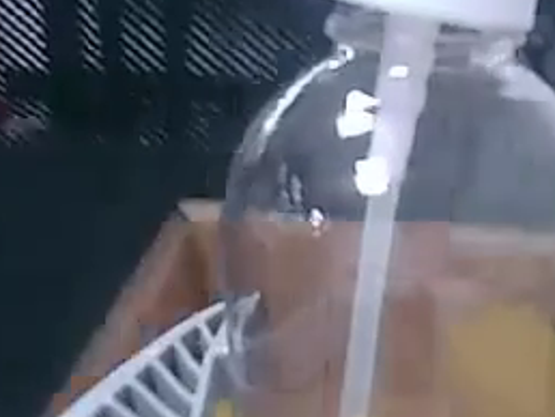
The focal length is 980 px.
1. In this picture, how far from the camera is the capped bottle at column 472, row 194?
8.9 cm
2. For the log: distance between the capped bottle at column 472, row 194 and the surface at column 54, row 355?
22.0 cm
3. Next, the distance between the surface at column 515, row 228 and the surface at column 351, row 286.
1.6 cm
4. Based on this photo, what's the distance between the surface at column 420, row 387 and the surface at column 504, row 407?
0.9 cm
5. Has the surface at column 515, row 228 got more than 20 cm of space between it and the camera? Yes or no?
no
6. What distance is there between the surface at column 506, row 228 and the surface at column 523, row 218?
0.2 cm
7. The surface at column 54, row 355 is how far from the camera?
29.0 cm
